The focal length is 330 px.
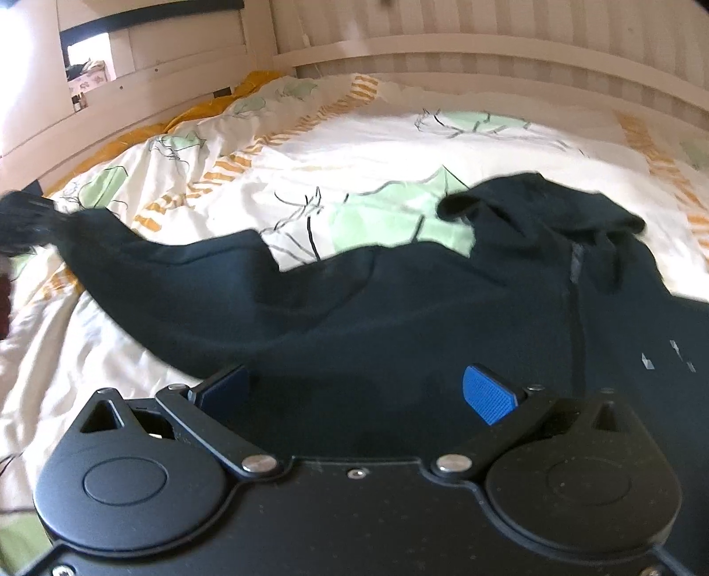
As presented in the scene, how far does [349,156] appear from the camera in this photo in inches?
20.01

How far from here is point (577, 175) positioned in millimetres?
380

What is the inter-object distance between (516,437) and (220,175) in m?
0.62

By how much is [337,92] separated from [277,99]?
0.19 meters

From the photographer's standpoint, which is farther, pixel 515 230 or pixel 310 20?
pixel 310 20

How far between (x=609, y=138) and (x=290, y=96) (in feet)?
2.90

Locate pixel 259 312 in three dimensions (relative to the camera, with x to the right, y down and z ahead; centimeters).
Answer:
(-7.2, 1.5, 23.1)

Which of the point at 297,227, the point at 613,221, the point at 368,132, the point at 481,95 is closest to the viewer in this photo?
the point at 613,221

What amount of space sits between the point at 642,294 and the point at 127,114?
44.43 inches

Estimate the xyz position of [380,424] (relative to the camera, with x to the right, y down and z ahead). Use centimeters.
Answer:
(1.1, 7.0, 16.5)

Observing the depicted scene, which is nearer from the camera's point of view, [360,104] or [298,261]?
[298,261]

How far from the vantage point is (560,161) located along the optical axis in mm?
397

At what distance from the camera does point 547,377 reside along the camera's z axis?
16.9 centimetres

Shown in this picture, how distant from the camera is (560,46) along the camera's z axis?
0.61 m

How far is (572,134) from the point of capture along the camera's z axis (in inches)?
20.94

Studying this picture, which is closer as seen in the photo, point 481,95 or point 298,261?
point 298,261

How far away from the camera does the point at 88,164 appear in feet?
1.88

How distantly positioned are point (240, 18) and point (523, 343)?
1358 mm

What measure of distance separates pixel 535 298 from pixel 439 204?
138 millimetres

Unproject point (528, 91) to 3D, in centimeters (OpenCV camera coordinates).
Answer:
(48.9, -57.8, 73.6)

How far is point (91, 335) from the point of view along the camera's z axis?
0.26 meters

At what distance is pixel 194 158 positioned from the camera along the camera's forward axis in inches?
23.60

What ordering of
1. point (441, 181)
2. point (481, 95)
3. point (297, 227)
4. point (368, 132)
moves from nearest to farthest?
point (297, 227)
point (441, 181)
point (368, 132)
point (481, 95)
